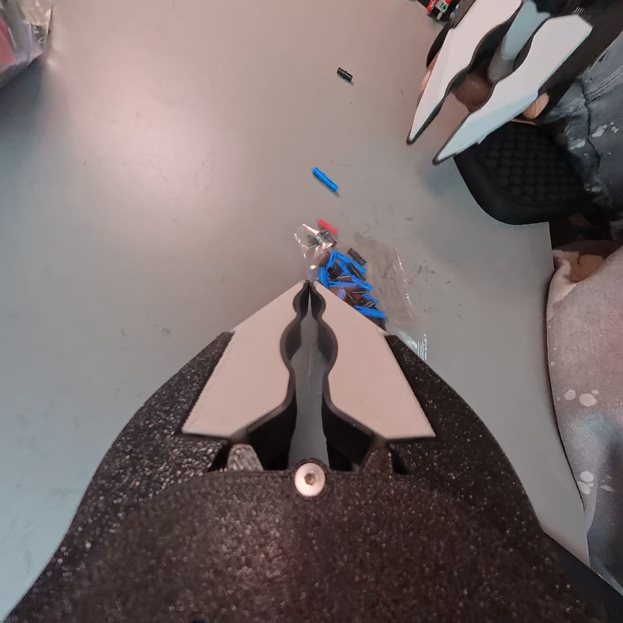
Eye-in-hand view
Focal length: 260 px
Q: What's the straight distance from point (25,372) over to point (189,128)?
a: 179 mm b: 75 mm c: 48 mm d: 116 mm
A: a: 179 mm
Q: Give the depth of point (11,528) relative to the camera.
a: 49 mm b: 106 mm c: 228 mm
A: b: 106 mm
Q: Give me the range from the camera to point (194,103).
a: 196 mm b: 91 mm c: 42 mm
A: a: 196 mm
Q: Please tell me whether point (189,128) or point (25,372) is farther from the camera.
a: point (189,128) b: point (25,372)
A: a: point (189,128)
